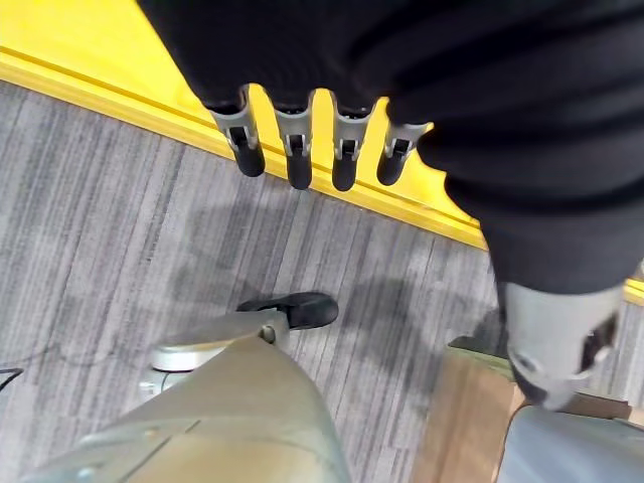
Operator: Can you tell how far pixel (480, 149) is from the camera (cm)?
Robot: 6.1 cm.
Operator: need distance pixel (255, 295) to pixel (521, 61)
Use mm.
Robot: 561 mm.
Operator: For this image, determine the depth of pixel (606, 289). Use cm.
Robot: 7.1 cm.
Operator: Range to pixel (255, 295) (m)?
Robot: 0.576 m.
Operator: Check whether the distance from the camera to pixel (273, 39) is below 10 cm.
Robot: Yep.
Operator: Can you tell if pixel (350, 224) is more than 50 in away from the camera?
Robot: Nope.
